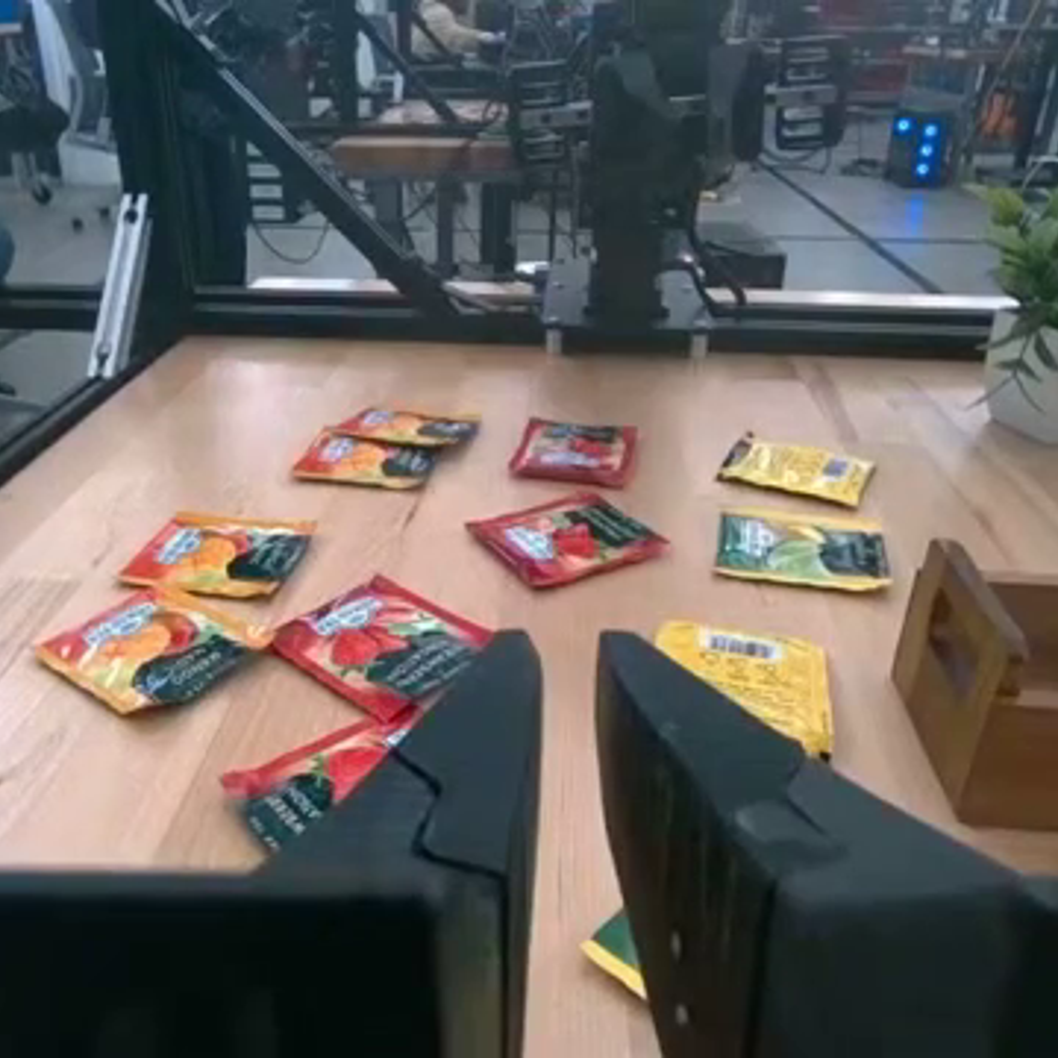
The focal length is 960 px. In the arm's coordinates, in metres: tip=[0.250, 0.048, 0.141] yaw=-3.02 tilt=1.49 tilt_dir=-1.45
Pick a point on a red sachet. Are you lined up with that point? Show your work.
Red sachet: at (565, 454)
Going straight down, the gripper lands: below the picture
Offset right in the picture ≈ 0.054 m
Offset up in the picture ≈ 0.418 m
Picture right, in the arm's axes = (cos(yaw), sin(yaw)) = (cos(-3.02), sin(-3.02)) = (-0.993, -0.121)
Picture up, in the arm's axes = (-sin(yaw), cos(yaw)) = (0.121, -0.993)
Move = offset right × picture right + offset up × picture up = 0.054 × (-0.993, -0.121) + 0.418 × (0.121, -0.993) = (-0.003, -0.422) m
New position = tip + move = (0.250, 0.048) + (-0.003, -0.422) = (0.247, -0.374) m
Distance to move = √((-0.003)² + (-0.422)²) = 0.422 m
Lined up (within 0.02 m)? 0.422 ≥ 0.02, so no
